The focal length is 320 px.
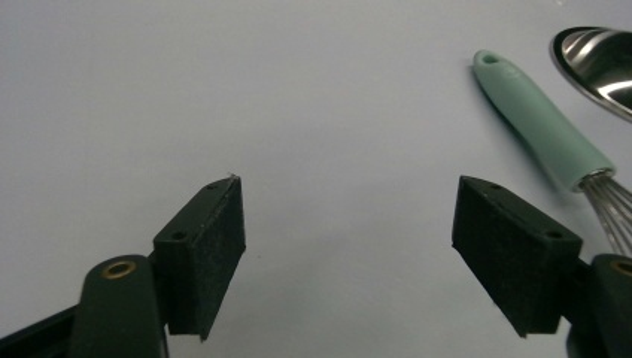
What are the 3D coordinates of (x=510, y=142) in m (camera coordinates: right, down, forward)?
(0.122, -0.023, 0.202)

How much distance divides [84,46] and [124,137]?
0.314 feet

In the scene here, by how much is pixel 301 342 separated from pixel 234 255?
5.5 centimetres

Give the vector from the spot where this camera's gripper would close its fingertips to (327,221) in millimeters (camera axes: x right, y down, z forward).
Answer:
(-4, 13, 43)

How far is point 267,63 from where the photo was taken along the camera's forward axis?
22.6 cm

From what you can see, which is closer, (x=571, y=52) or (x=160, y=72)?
(x=160, y=72)

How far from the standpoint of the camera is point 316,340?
0.411 feet

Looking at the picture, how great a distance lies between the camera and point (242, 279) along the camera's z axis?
0.447ft

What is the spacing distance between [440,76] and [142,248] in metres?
0.219

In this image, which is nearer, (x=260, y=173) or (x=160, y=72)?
(x=260, y=173)

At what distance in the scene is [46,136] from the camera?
0.170m

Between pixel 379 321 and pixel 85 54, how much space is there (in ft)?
0.793

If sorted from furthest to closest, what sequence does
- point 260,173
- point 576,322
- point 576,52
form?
point 576,52
point 260,173
point 576,322

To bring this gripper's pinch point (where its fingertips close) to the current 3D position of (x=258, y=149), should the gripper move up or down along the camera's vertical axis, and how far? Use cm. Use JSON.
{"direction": "up", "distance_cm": 2.4}

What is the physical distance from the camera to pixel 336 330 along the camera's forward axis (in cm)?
12.8

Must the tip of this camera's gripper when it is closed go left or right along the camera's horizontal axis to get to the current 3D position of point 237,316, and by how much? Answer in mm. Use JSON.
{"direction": "left", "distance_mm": 41}

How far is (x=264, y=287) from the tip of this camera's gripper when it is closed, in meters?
0.053

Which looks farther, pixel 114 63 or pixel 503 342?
pixel 114 63

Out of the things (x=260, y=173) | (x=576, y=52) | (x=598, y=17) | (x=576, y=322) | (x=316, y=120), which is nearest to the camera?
(x=576, y=322)

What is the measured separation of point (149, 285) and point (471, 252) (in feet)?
0.269

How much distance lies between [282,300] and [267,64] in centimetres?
16.0

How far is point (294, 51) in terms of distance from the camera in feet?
0.777

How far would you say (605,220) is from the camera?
0.153m

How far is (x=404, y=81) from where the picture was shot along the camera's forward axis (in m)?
0.229

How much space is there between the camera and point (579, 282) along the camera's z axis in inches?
2.57

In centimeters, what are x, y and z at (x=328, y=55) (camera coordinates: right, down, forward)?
(0.9, -9.1, 23.8)

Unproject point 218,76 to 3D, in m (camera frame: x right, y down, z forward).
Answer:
(-0.064, -0.067, 0.212)
